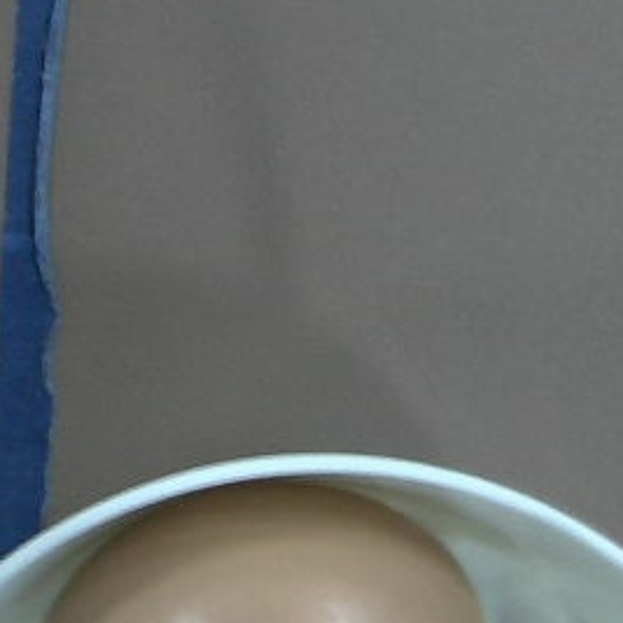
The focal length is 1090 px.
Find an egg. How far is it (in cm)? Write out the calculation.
Pixel: (269, 596)
Endpoints: (59, 597), (474, 597)
Apparent size = 474 - 59 = 415 px
Actual size ≈ 5.7 cm
Distance = focal length * actual size / apparent size = 1090 * 5.7 / 415 = 15.0 cm
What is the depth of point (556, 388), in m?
0.173
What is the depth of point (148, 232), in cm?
17.5
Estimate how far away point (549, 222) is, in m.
0.175
